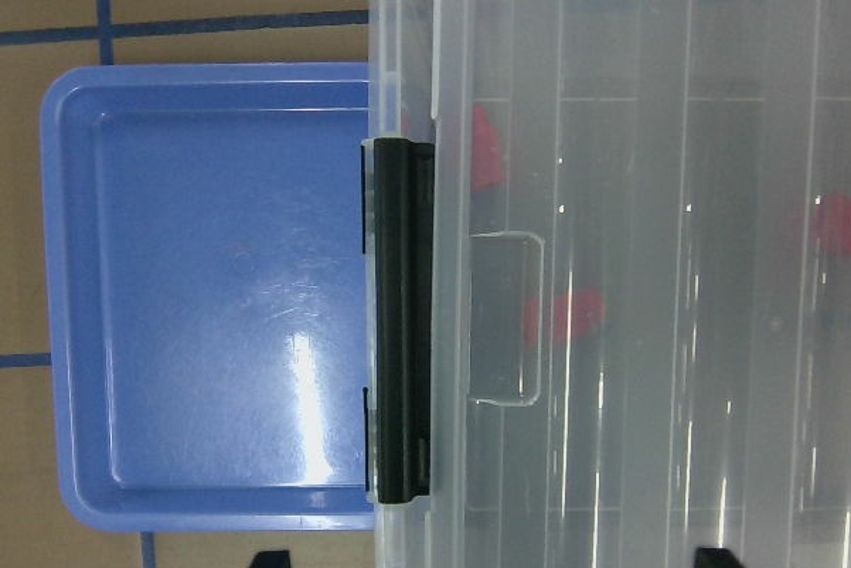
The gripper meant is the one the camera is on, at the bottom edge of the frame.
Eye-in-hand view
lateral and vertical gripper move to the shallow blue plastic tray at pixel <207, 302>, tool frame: Left: 191 mm, then up: 36 mm
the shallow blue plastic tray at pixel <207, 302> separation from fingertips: 388 mm
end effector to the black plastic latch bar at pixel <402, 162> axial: 166 mm
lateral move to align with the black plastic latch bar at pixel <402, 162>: Left: 33 mm
